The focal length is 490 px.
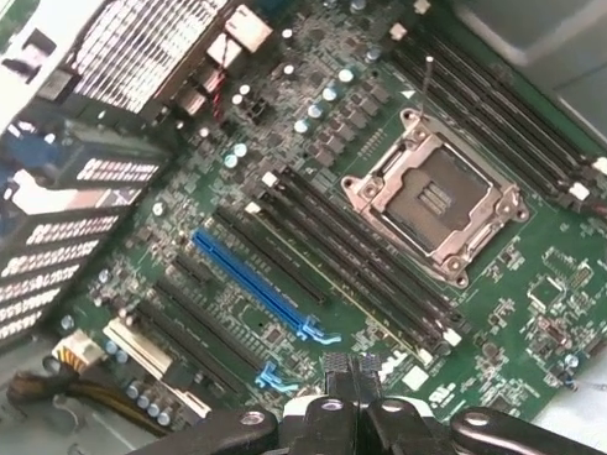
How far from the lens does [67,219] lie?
0.828 ft

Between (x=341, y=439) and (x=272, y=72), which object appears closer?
(x=341, y=439)

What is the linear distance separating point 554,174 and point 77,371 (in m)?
0.316

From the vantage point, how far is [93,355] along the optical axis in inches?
12.67

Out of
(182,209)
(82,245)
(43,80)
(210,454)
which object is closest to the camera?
(210,454)

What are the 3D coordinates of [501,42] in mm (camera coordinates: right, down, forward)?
(121, -113, 290)

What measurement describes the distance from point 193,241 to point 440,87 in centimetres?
18.4

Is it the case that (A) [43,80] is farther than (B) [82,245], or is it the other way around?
(B) [82,245]

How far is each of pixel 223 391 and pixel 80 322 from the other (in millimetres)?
107

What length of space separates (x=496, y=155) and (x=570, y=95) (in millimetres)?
53

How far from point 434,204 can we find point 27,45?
230mm

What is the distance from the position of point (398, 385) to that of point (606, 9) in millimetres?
239

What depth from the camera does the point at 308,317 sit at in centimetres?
31.8

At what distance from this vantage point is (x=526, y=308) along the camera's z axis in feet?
1.008

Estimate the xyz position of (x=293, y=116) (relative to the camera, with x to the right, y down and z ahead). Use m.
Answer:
(-0.006, -0.071, 0.310)

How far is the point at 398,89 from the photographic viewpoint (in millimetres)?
302

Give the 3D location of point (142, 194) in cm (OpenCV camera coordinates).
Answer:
(-10.5, -2.2, 32.3)

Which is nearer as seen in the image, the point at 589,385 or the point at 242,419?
the point at 242,419

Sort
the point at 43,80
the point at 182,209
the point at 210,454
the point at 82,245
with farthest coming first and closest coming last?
the point at 182,209 > the point at 82,245 > the point at 43,80 > the point at 210,454

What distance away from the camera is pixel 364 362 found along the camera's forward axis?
151 mm

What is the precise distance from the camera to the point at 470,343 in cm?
31.2

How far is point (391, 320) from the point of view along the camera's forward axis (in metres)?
0.309

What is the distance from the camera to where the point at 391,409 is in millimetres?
110
